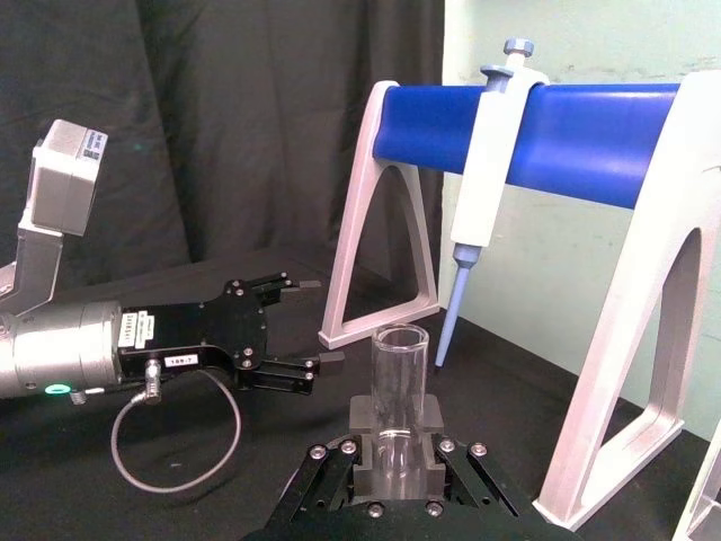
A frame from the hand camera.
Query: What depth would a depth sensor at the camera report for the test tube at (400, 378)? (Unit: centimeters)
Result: 13.9 centimeters from the camera.
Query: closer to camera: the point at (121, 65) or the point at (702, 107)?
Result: Looks like the point at (702, 107).
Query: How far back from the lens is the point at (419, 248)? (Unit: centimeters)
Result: Somewhere near 53.8 centimeters.
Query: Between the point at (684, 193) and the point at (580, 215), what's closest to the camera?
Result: That would be the point at (684, 193).
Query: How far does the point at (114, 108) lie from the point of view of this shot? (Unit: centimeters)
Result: 58.3 centimeters.
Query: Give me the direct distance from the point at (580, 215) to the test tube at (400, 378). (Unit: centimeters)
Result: roughly 69.5 centimeters
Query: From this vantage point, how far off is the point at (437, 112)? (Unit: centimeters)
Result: 37.4 centimeters from the camera.
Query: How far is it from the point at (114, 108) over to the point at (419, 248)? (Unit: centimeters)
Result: Roughly 44.2 centimeters in a straight line.
